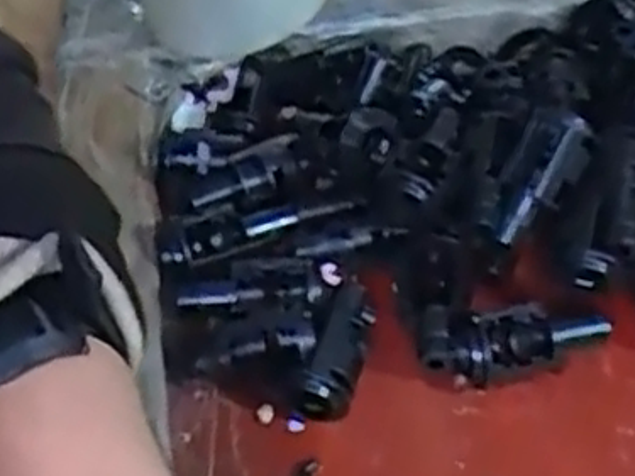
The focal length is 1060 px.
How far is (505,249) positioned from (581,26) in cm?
13.0

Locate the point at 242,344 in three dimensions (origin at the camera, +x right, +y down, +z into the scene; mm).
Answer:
(-26, 37, 369)

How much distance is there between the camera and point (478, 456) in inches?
14.24

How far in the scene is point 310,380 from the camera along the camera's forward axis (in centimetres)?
35.4

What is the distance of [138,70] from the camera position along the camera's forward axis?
49.0cm

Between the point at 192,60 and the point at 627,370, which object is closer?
the point at 627,370

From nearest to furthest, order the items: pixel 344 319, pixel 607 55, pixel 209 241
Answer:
pixel 344 319 → pixel 209 241 → pixel 607 55

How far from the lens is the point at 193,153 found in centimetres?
44.9

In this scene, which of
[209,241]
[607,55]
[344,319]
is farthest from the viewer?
[607,55]

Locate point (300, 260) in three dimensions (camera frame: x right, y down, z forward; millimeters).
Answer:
(-6, 8, 399)

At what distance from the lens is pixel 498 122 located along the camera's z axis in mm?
417

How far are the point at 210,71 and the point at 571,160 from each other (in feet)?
0.578

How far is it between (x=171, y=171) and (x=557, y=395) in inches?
6.84

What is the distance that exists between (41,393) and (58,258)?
35 millimetres

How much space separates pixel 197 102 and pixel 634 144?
0.652 feet

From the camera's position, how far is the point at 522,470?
35.8 centimetres

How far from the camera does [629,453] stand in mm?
366

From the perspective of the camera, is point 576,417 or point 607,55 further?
point 607,55

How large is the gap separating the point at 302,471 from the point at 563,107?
0.173m

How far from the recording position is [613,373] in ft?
1.272

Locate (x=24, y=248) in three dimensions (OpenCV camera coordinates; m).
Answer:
(-0.075, 0.003, 0.272)

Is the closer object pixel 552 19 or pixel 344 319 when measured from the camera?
pixel 344 319

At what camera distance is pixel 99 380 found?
27.3 centimetres
